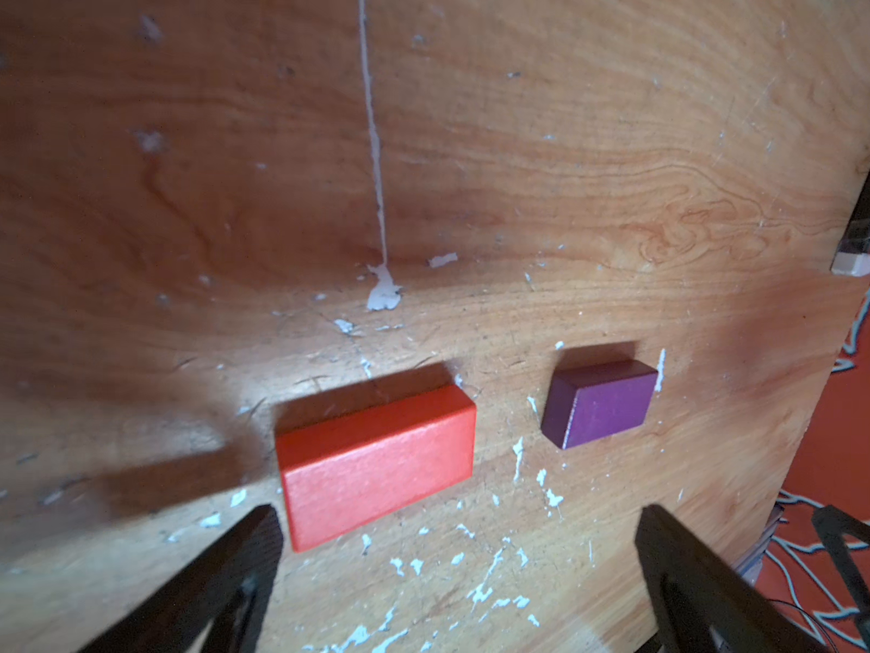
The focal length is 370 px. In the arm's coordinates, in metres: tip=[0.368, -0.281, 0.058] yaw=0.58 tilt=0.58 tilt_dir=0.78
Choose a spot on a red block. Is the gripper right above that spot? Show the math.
Red block: at (374, 467)
Going straight down, the gripper lands at: (415, 465)
Error right in the image ~ -0.013 m
Error up in the image ~ 0.005 m
Image right, in the arm's axes = (cos(yaw), sin(yaw)) = (cos(0.58), sin(0.58)) = (0.836, 0.548)
Image up, in the arm's axes = (-sin(yaw), cos(yaw)) = (-0.548, 0.836)
Move = error right * image right + error up * image up = -0.013 * (0.836, 0.548) + 0.005 * (-0.548, 0.836) = (-0.014, -0.003) m
Target = tip + move = (0.368, -0.281) + (-0.014, -0.003) = (0.354, -0.284) m
Length of the move = sqrt((-0.014)**2 + (-0.003)**2) = 0.014 m
Lined up (within 0.02 m)? 0.014 < 0.02, so yes
